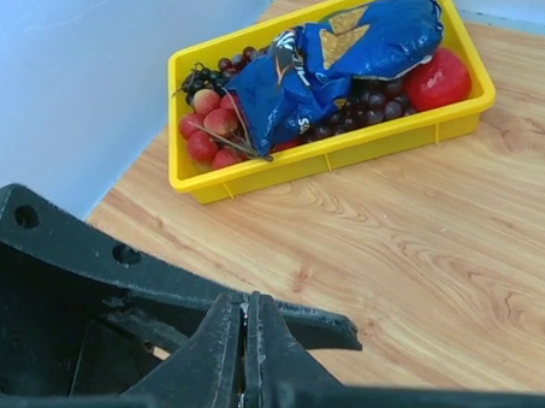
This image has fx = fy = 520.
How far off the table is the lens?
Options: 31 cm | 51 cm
51 cm
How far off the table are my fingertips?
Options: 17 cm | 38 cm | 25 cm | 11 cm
38 cm
